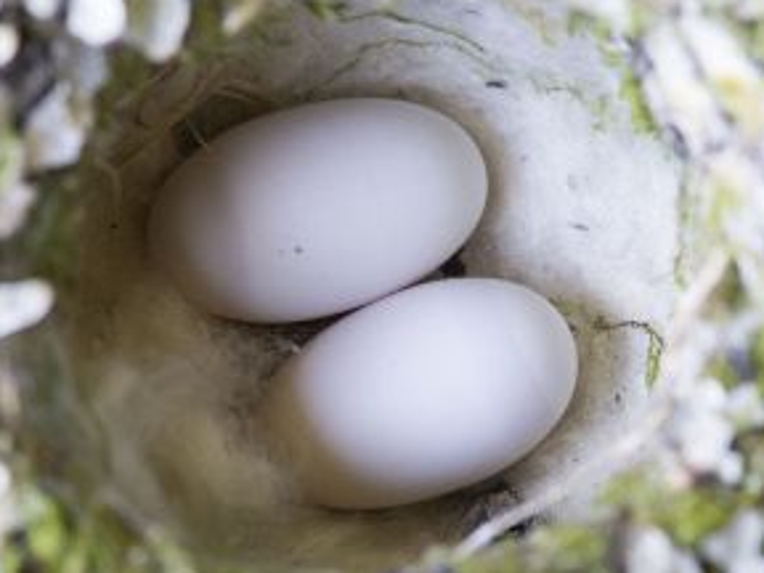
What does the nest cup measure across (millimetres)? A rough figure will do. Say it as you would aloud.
twenty-five millimetres
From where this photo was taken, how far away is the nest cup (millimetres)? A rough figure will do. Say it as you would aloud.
one hundred five millimetres
